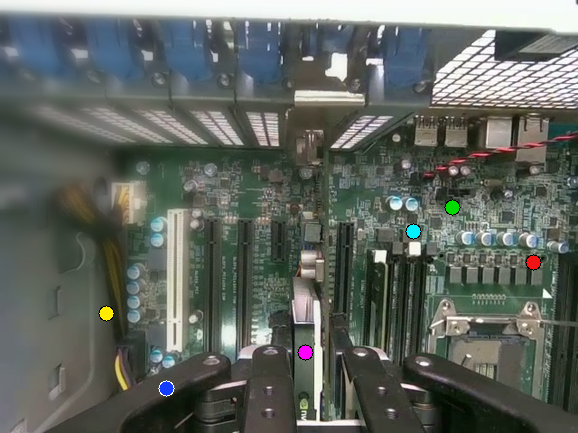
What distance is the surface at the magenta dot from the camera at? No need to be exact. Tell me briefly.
Maybe 13 centimetres.
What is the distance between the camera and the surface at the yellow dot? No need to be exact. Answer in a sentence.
I'd estimate 21 centimetres.
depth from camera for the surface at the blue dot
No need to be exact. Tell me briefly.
About 9 centimetres from the camera.
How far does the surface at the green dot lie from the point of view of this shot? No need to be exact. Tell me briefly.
About 22 centimetres from the camera.
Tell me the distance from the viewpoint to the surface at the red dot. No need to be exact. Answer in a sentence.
The camera is 23 centimetres from the surface at the red dot.
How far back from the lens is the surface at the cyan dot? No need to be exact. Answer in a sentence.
I'd estimate 22 centimetres.
